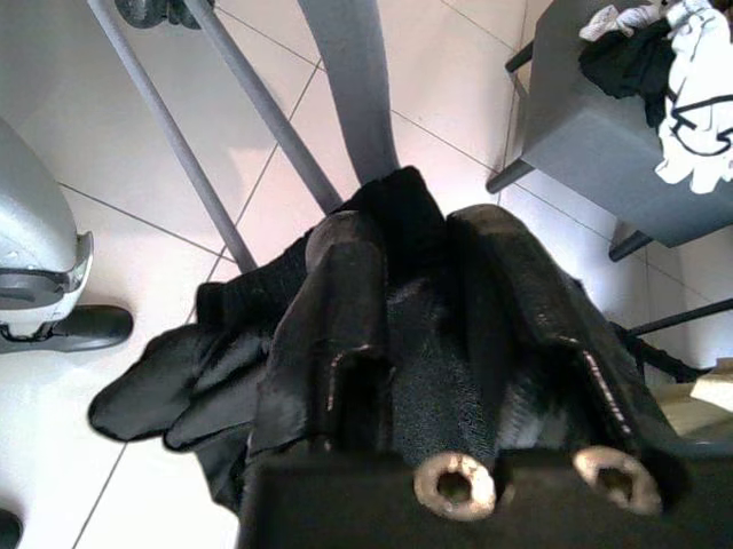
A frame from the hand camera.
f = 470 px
- more distant: the spot at (511, 259) or the spot at (687, 190): the spot at (687, 190)
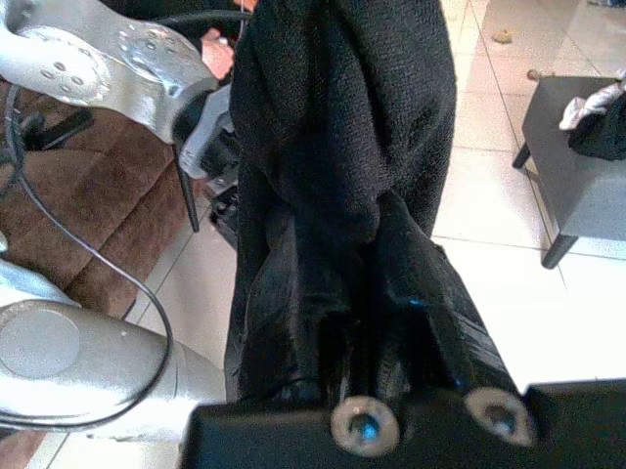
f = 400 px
- more distant: the spot at (608, 204) or the spot at (143, 388): the spot at (608, 204)
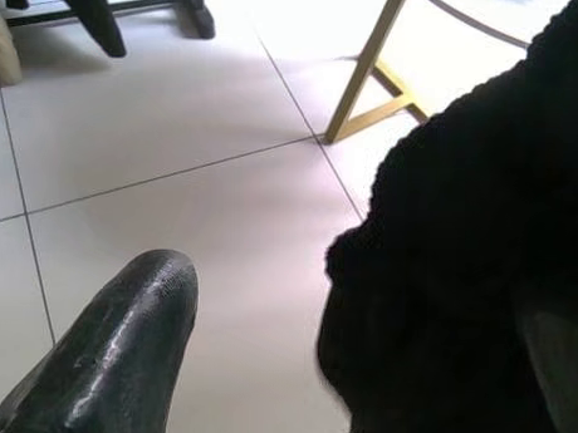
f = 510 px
- more distant: the spot at (377, 98) or the spot at (109, 26): the spot at (377, 98)
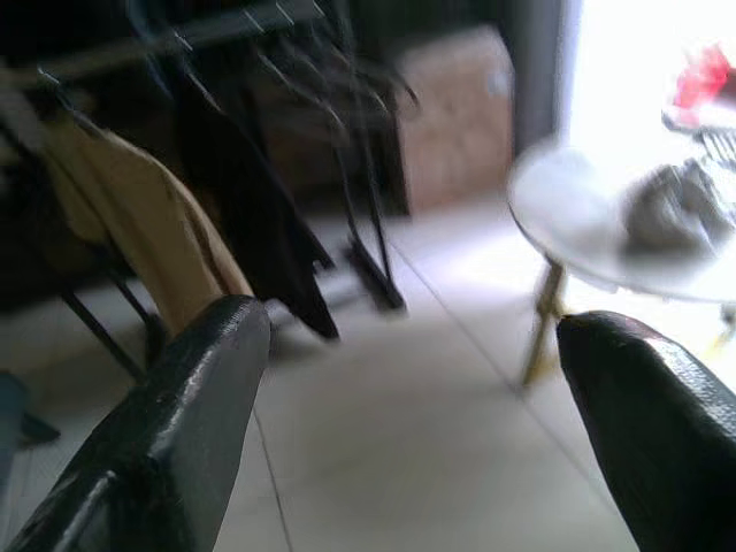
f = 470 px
- more distant: the spot at (599, 197) or the spot at (696, 115): the spot at (696, 115)
